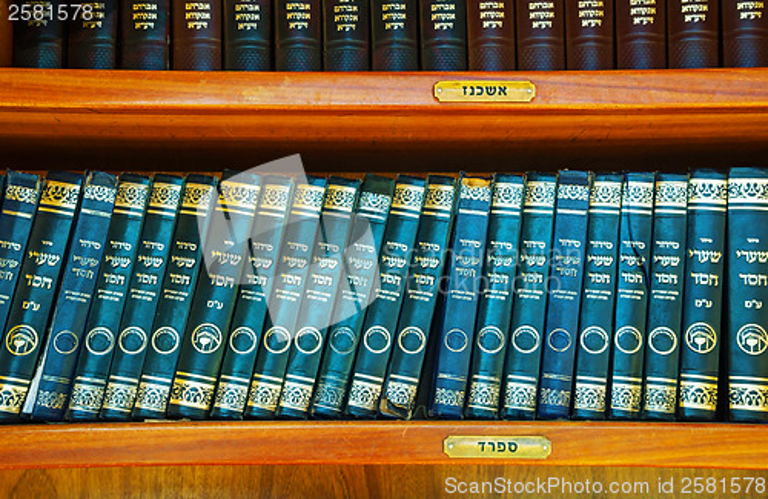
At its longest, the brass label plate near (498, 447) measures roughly 9.2 cm.
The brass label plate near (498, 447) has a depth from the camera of 100.5 cm.
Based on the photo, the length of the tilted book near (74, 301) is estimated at 22.2 cm.
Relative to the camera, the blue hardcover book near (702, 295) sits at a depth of 103.6 cm.
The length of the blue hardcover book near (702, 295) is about 22.0 cm.
